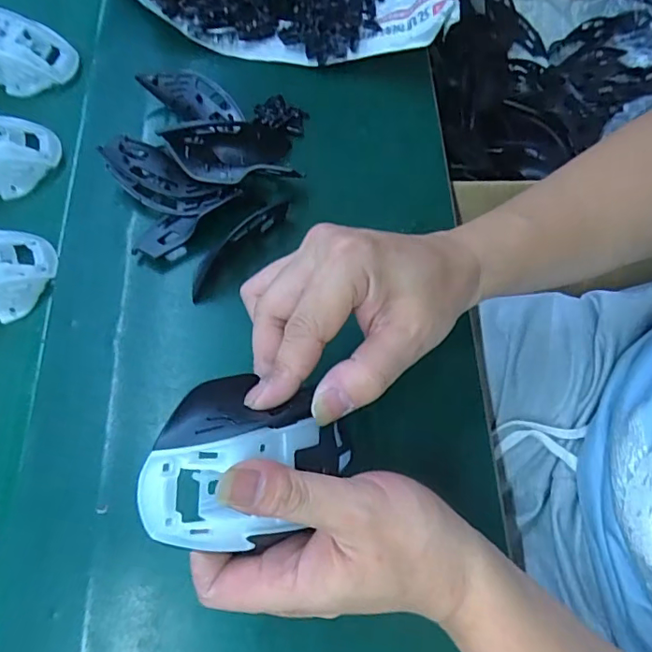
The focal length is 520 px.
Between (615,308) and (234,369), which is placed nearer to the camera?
(234,369)

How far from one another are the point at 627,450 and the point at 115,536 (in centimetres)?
33.0

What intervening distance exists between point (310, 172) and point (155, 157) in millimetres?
120

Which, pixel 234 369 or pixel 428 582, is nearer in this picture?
pixel 428 582

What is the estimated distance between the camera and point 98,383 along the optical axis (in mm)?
347

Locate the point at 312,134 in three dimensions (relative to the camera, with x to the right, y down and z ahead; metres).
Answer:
(-0.011, -0.162, 0.440)

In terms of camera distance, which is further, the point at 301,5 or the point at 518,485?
the point at 301,5

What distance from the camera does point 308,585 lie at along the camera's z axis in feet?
0.731

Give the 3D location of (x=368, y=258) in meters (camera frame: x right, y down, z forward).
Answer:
(0.020, -0.032, 0.245)

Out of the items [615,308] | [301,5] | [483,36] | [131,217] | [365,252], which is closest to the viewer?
[365,252]

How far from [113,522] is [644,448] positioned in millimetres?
338

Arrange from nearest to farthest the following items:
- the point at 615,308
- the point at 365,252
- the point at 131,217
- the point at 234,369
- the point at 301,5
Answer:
the point at 365,252, the point at 234,369, the point at 131,217, the point at 615,308, the point at 301,5

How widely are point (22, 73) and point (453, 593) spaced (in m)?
0.513

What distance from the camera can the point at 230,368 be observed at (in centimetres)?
36.6

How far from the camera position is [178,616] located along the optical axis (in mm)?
297

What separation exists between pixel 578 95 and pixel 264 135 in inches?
14.21

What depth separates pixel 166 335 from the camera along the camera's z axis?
0.366 meters

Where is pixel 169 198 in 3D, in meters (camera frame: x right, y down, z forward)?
(-0.118, -0.096, 0.394)

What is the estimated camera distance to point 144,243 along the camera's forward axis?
0.383 meters

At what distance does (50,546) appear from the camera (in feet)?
1.014

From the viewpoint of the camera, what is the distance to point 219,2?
476mm

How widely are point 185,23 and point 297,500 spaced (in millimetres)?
451

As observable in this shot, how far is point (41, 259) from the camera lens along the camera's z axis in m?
0.381
